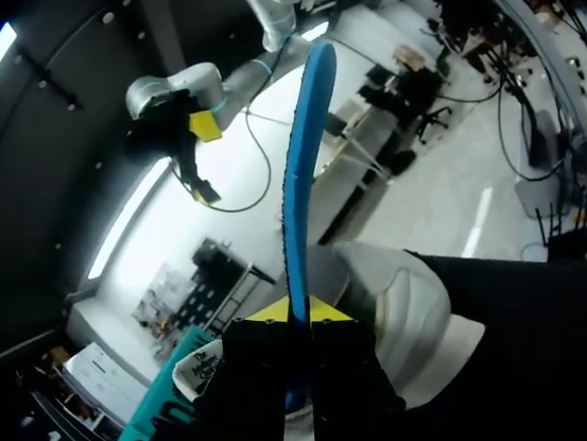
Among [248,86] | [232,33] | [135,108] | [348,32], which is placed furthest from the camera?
[348,32]

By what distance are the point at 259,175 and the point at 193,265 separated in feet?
4.99

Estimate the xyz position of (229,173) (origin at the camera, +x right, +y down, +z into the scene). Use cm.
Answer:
(-88.5, -64.1, 297.4)

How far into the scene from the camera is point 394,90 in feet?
9.63

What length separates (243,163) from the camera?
3015 mm

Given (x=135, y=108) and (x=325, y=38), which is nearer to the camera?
(x=135, y=108)

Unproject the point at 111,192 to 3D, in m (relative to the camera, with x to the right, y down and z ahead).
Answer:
(-2.614, -0.367, 2.425)

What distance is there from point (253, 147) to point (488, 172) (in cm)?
284.9

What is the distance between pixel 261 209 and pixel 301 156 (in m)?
2.93

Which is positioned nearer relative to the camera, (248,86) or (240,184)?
(248,86)

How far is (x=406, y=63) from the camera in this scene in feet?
8.30

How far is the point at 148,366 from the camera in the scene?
2425mm

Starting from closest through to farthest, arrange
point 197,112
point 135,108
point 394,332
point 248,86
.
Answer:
point 394,332, point 197,112, point 135,108, point 248,86

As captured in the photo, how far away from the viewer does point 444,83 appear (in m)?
2.84

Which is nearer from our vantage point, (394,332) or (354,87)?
(394,332)

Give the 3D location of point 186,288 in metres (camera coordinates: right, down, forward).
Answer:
(-1.380, 0.880, 2.563)

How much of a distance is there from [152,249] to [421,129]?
394.8cm

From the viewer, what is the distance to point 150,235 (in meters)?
2.74

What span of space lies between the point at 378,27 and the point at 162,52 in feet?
13.83

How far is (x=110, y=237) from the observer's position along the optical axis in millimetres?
2249

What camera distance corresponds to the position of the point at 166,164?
2552mm

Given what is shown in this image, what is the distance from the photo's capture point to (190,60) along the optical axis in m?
2.36

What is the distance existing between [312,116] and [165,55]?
2.73 meters
